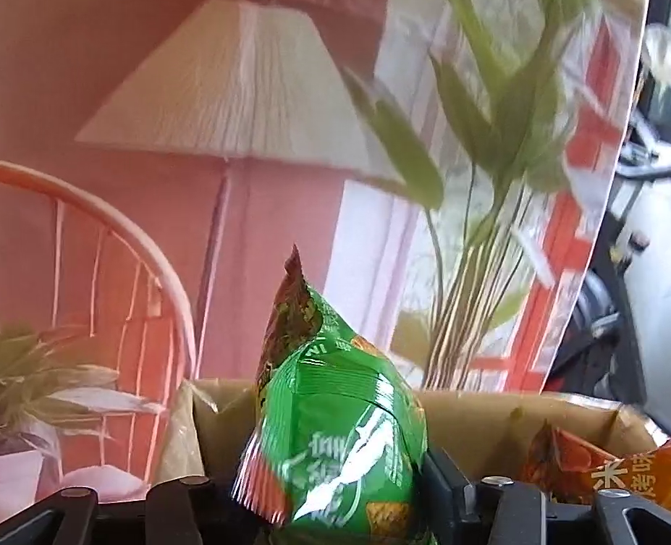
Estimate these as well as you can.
- nearest pick (pixel x=22, y=381, pixel x=533, y=248): pixel x=22, y=381
- deeper object, pixel x=352, y=224 vs pixel x=225, y=161: pixel x=352, y=224
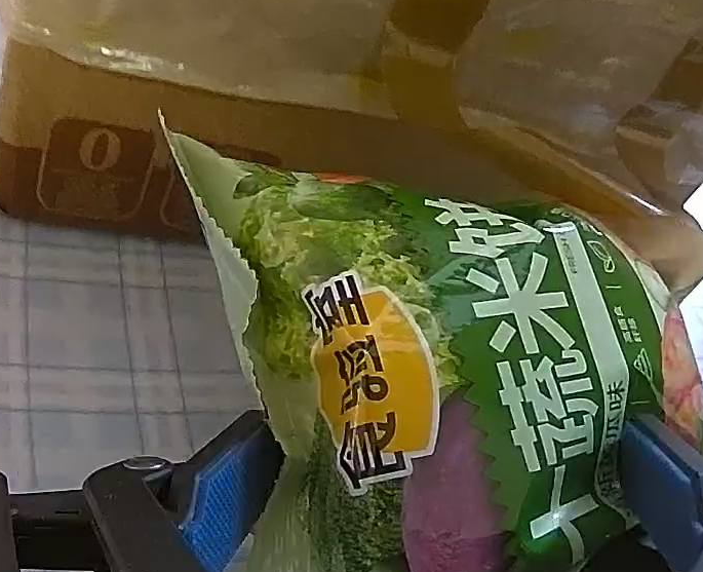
- nearest pick (pixel x=247, y=241, pixel x=217, y=424): pixel x=247, y=241
- deeper object, pixel x=7, y=56 vs pixel x=243, y=230: pixel x=7, y=56
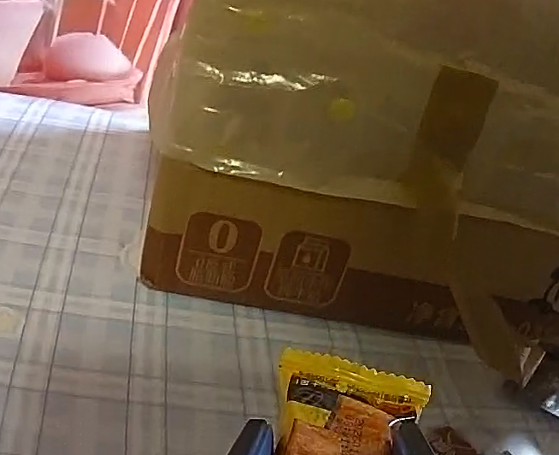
- deeper object, pixel x=270, y=308 vs pixel x=450, y=80: pixel x=270, y=308
